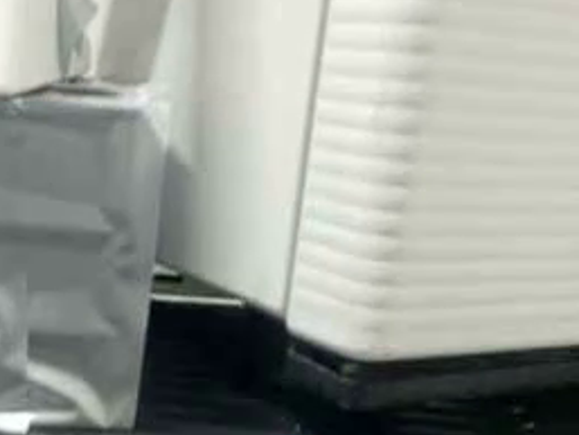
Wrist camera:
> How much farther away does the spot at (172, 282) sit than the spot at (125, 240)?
177 millimetres.
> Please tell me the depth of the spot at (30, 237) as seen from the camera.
317 millimetres.
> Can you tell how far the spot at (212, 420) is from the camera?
352 millimetres.
